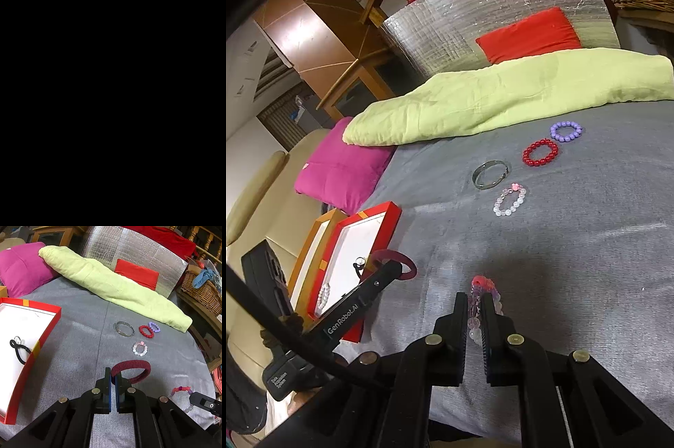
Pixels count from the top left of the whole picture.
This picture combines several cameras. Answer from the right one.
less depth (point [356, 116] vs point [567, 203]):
Point [567, 203].
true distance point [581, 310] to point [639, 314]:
56 mm.
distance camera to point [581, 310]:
147 mm.
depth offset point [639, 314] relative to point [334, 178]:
-464 mm.
